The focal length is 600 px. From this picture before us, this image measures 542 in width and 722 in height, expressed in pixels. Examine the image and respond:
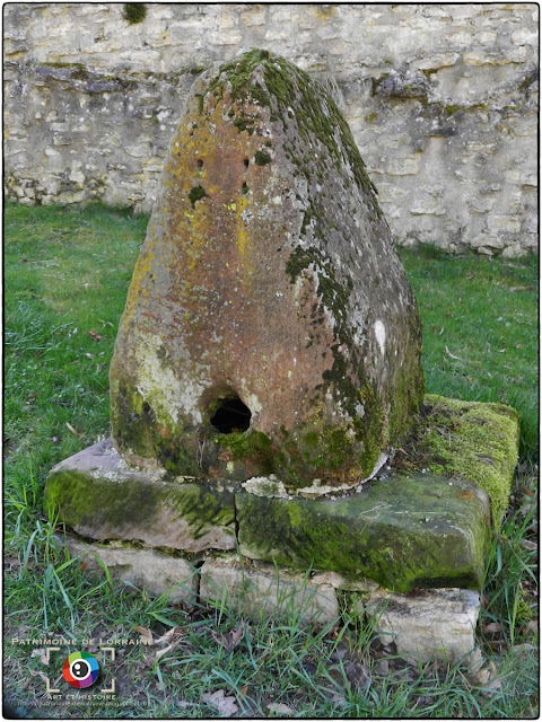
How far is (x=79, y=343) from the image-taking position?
441 centimetres

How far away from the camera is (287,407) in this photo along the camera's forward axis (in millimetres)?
2156

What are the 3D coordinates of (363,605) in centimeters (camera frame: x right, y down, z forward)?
(33, 87, 216)

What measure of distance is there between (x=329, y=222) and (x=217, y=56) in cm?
609

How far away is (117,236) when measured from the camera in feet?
23.2

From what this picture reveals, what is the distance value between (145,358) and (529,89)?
241 inches

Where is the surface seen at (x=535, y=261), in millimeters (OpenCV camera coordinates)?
(3040, -1147, 6938)

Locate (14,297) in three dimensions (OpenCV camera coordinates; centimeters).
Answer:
(-213, -53, 500)

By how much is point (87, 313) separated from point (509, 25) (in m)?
5.42

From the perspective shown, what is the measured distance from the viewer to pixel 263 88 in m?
2.12

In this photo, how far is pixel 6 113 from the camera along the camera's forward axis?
7.88 meters

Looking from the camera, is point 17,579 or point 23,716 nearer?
point 23,716

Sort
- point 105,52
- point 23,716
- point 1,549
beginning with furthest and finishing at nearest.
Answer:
point 105,52, point 1,549, point 23,716

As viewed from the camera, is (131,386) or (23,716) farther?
(131,386)

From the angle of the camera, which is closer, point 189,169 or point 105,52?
point 189,169

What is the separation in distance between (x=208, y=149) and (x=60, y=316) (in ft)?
9.81

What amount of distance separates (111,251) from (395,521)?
5243 mm

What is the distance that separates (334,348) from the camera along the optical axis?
2.13 m

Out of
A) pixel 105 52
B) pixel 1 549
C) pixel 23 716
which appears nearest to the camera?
pixel 23 716

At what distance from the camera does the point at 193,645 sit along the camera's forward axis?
213 cm

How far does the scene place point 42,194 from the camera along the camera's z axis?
8.07 m

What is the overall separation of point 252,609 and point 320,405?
808mm

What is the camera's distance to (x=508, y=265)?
6.92 metres
